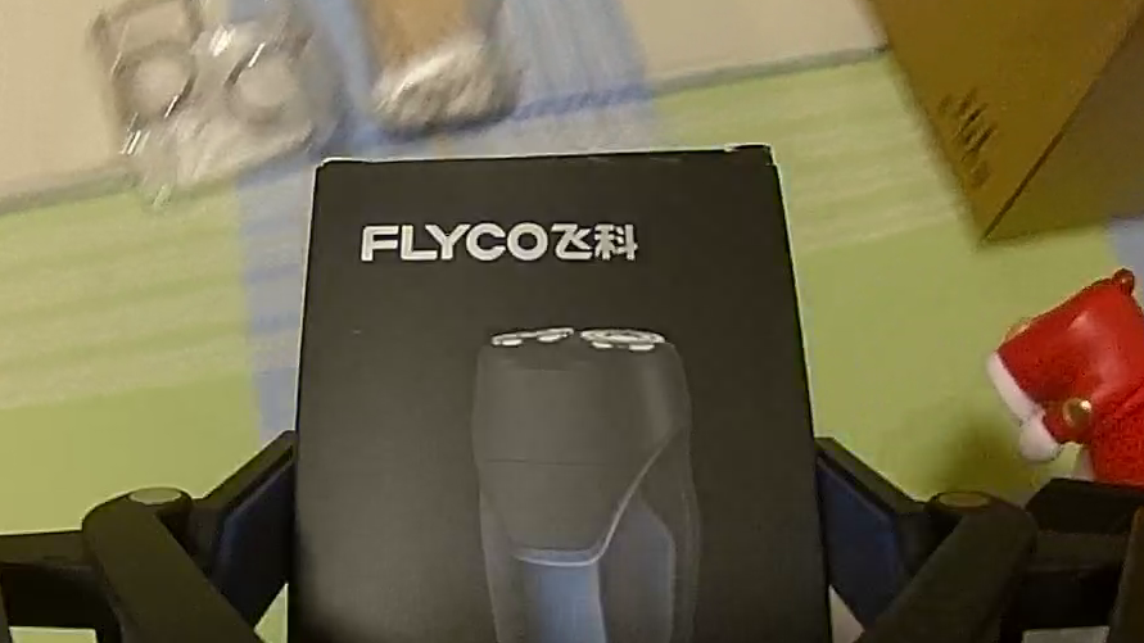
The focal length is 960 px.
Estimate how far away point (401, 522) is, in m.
0.125
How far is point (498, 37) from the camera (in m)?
0.341
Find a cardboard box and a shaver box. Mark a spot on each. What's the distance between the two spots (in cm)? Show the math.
Cardboard box: pixel (1090, 72), depth ≈ 23.2 cm
Shaver box: pixel (556, 448), depth ≈ 13.0 cm
Offset across the image ≈ 16.2 cm
Depth offset = 23.2 - 13.0 = 10.2 cm
Distance = sqrt(offset across the image^2 + depth offset^2) = sqrt(16.2^2 + 10.2^2) = 19.1 cm
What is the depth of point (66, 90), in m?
0.316
